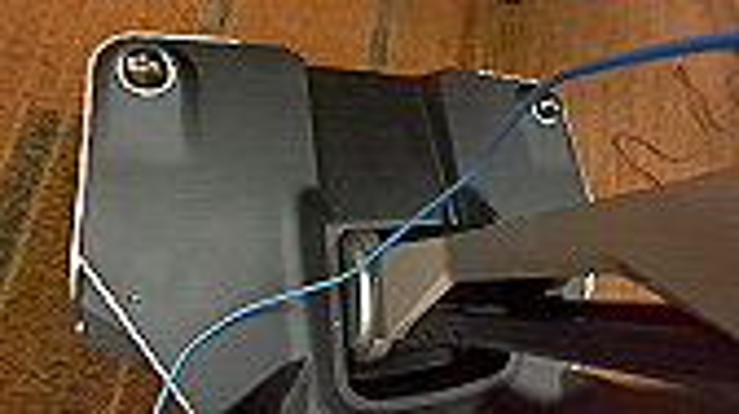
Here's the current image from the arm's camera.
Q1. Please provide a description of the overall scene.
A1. A large dark grey or black object with light edges and a circular fitting near each of its two upper corners rests on a brownish floor. A blue cable runs across it, and a greyish-brown angular part extends in from the right. A thin dark cord lies on the floor in the upper right.

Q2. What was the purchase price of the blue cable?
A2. The photo cannot show its price.

Q3. Check if the surface at (574,235) is closer to camera than the wooden floor @ (332,33). Write 1 for yes and 0 for no.
A3. 1

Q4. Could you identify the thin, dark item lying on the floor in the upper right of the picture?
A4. It appears to be a thin, dark cord or wire.

Q5. Along the viewing direction, how far away is the surface at (252,253)? [m] Answer in a sentence.
A5. The depth of the surface at (252,253) is 0.393 m.

